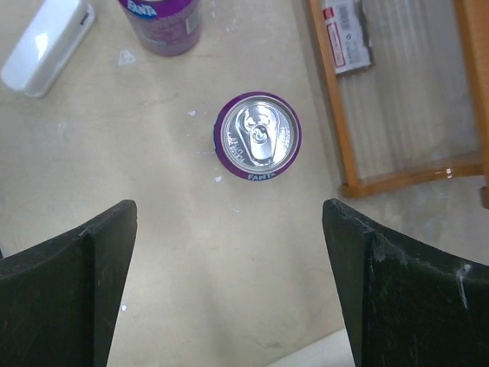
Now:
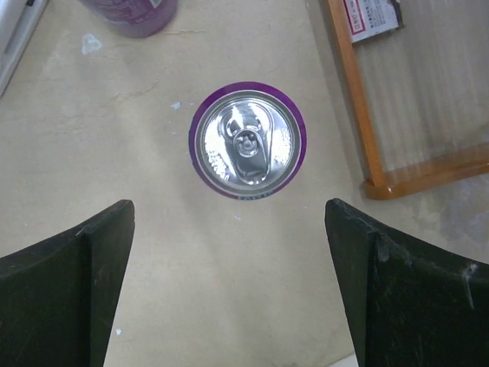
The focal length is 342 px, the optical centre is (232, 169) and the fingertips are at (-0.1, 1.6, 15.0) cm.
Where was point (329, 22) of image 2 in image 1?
[318, 56]
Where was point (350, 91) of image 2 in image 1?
[333, 110]
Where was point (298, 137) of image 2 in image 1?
[296, 135]
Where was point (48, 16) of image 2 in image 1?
[94, 33]
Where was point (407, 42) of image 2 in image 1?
[377, 77]
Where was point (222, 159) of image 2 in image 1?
[240, 145]
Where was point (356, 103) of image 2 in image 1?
[337, 121]
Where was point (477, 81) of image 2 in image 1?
[429, 112]
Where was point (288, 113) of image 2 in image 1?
[291, 116]
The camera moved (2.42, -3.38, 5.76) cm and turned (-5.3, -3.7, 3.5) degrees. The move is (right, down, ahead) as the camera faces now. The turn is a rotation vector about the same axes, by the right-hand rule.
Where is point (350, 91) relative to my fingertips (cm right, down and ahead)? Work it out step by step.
Match in image 1: (333, 110)
Lens distortion: small
Without the rotation = (333, 110) rotated by (5.3, 3.7, -3.5) degrees = (355, 68)
Disparity in y = 68 - 91 = -23 px
Pixels from centre = 68 - 169 = -101 px
Depth = (focal length * move down - pixels from centre * move ahead) / disparity = (342 * (-3.38) - (-101) * 5.76) / (-23) = (-1155.96 - (-581.76)) / (-23) = -574.2 / (-23) = 25.0 cm
Right of the camera ~ 8.8 cm
Down from the camera ~ -5.8 cm
From the fingertips = (right, down, depth) - fingertips = (8.8, -5.8, 25.0) - (-0.1, 1.6, 15.0) = (8.9, -7.4, 10.0) cm
Is that point where the fingertips would close? no
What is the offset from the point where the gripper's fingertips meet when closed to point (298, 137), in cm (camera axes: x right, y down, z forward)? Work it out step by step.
Match in image 1: (296, 135)
Lens distortion: small
Without the rotation = (296, 135) rotated by (5.3, 3.7, -3.5) degrees = (317, 97)
Disparity in y = 97 - 137 = -40 px
Pixels from centre = 97 - 169 = -72 px
Depth = (focal length * move down - pixels from centre * move ahead) / disparity = (342 * (-3.38) - (-72) * 5.76) / (-40) = (-1155.96 - (-414.72)) / (-40) = -741.24 / (-40) = 18.5 cm
Right of the camera = (x - centre x) * depth / focal length = (298 - 232) * 18.5 / 342 = 3.6 cm
Down from the camera = (y - centre y) * depth / focal length = (137 - 169) * 18.5 / 342 = -1.7 cm
From the fingertips = (right, down, depth) - fingertips = (3.6, -1.7, 18.5) - (-0.1, 1.6, 15.0) = (3.7, -3.3, 3.5) cm
Is that point where the fingertips would close? no
